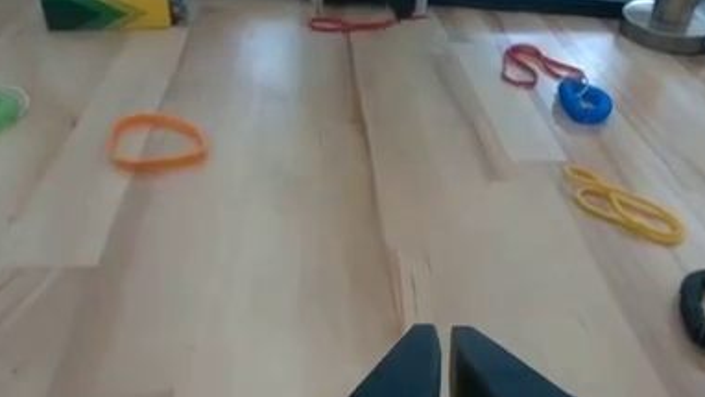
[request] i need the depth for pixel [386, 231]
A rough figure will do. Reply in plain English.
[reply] It's roughly 0.32 m from the lens.
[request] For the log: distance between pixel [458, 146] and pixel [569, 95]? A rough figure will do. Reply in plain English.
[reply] Straight line: 0.12 m.
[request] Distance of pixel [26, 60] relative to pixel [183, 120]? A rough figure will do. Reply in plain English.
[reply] Around 0.15 m.
